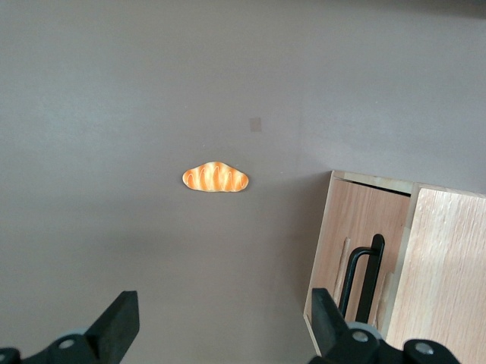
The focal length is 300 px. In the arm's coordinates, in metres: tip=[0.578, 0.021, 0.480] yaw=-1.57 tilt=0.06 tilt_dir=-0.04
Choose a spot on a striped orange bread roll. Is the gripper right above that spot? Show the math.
Striped orange bread roll: pixel (215, 178)
Going straight down, the gripper lands at: (237, 187)
Offset right in the picture ≈ -0.045 m
Offset up in the picture ≈ 0.021 m
Picture right, in the arm's axes = (cos(yaw), sin(yaw)) = (cos(-1.57), sin(-1.57)) = (0.001, -1.000)
Picture up, in the arm's axes = (-sin(yaw), cos(yaw)) = (1.000, 0.001)
Move = offset right · picture right + offset up · picture up = -0.045 · (0.001, -1.000) + 0.021 · (1.000, 0.001) = (0.021, 0.045) m
Target = tip + move = (0.578, 0.021) + (0.021, 0.045) = (0.599, 0.066) m
Length of the move = √(0.021² + 0.045²) = 0.050 m
Lined up (within 0.02 m)? 0.050 ≥ 0.02, so no
